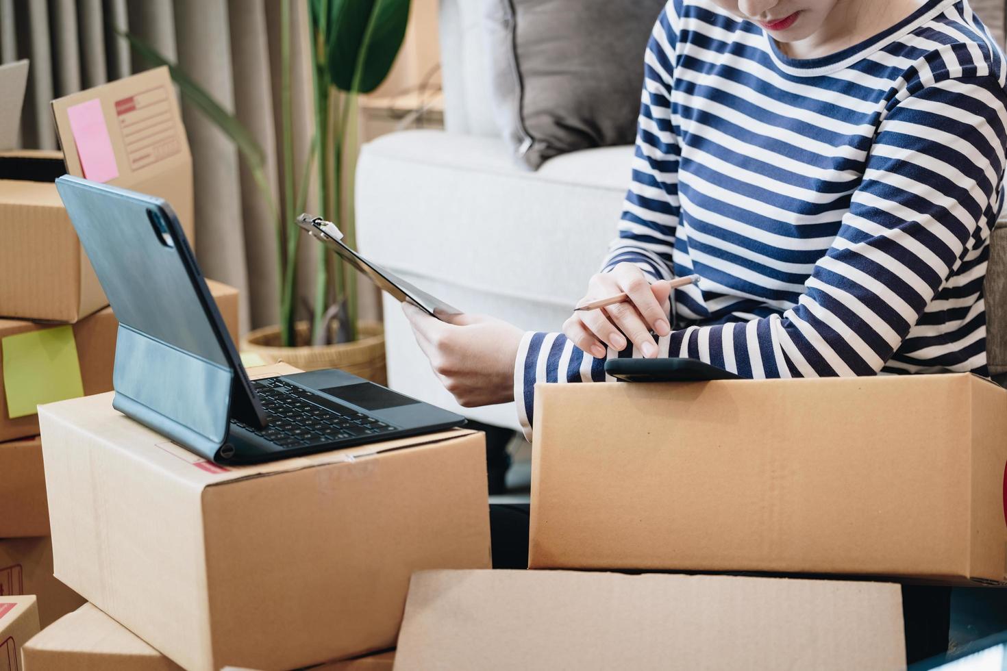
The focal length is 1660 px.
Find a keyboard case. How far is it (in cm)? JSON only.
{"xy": [161, 318], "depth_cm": 138.3}
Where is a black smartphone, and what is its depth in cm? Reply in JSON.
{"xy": [666, 370], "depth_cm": 139.9}
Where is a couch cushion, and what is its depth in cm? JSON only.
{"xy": [490, 213], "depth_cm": 232.3}
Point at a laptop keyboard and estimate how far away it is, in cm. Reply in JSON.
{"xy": [308, 417], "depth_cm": 141.4}
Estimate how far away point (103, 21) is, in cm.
288.7
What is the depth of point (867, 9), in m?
1.60
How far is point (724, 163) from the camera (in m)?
1.71
